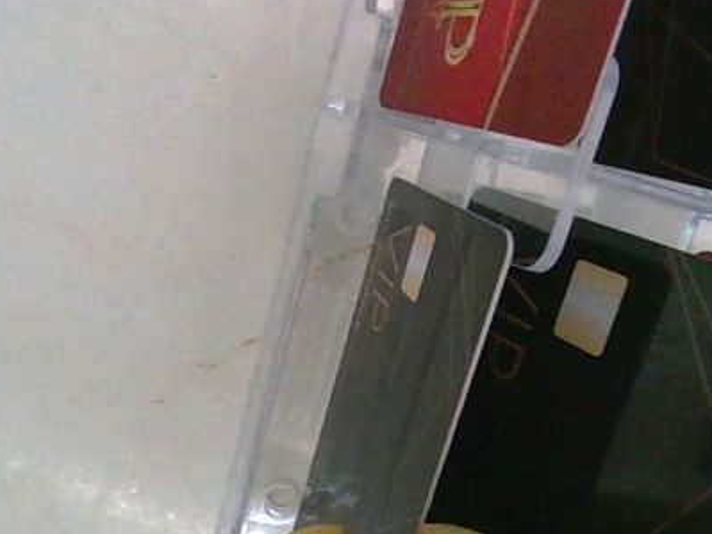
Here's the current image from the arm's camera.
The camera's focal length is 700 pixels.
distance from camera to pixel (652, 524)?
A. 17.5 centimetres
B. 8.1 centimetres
B
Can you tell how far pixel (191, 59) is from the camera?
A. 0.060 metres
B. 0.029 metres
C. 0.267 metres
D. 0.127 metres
D
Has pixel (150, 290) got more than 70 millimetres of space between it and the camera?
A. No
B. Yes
B
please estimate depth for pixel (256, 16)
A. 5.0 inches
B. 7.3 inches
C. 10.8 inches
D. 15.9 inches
A
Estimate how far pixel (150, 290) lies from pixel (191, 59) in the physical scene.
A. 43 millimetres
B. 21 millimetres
A
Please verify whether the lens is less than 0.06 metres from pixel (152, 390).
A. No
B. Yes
A
